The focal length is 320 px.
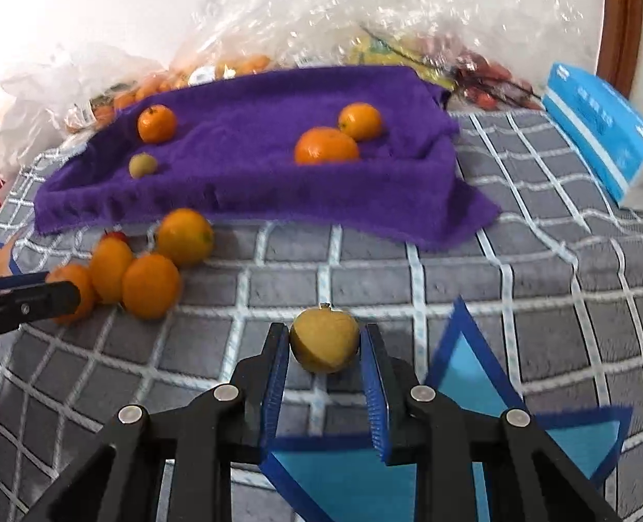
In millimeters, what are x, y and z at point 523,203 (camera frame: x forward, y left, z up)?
(185, -139, 39)

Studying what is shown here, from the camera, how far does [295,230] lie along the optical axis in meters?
0.187

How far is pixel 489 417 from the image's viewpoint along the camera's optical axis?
6.8 centimetres

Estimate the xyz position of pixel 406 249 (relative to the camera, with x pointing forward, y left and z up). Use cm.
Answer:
(16.9, -4.6, 0.6)

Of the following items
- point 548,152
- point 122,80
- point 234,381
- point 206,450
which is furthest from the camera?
point 122,80

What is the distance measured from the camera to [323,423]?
4.57 inches

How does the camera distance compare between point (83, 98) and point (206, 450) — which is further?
point (83, 98)

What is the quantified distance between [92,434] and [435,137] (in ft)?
0.854

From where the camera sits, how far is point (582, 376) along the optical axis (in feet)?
0.328

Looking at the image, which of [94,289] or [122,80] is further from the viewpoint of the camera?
[122,80]

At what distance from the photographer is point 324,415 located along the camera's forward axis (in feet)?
0.389

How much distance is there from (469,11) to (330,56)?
0.178 meters

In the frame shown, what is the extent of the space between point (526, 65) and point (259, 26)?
367 millimetres

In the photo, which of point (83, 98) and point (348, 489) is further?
point (83, 98)

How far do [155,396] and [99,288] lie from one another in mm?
78

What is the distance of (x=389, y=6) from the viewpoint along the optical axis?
0.277 meters

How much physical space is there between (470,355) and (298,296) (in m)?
0.085

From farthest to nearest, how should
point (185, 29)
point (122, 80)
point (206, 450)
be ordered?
point (185, 29) → point (122, 80) → point (206, 450)

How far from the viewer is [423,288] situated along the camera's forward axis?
13.8cm

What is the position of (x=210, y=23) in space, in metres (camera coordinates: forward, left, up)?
(0.336, 0.159, 0.333)

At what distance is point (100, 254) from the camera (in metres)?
0.161

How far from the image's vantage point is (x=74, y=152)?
0.325m

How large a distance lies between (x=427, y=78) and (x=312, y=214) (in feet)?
0.801
